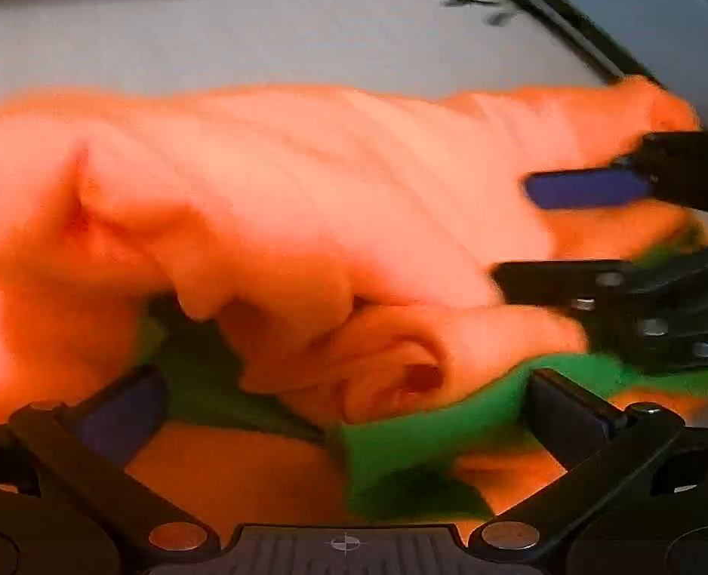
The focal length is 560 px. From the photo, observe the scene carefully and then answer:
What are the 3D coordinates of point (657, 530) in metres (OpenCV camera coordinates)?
(0.038, 0.031, 0.059)

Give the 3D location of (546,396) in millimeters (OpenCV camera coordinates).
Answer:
(44, 26, 124)

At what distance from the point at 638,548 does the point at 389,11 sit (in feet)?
1.528

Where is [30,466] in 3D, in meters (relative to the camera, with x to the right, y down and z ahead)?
(-0.054, 0.031, 0.081)

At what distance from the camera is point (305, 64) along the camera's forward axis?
13.83 inches

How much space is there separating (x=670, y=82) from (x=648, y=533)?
47.8cm

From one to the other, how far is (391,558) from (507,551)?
0.014 m

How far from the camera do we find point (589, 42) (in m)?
0.477

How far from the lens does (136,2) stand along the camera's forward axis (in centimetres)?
34.0

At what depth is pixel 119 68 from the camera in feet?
0.969

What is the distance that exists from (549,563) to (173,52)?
1.127ft

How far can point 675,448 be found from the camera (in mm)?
81

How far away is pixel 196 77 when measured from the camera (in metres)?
0.311

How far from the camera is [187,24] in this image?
0.341m

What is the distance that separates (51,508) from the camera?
63 mm

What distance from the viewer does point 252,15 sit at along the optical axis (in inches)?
14.63

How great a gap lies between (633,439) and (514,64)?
0.439 metres

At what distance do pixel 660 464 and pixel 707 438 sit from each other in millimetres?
13
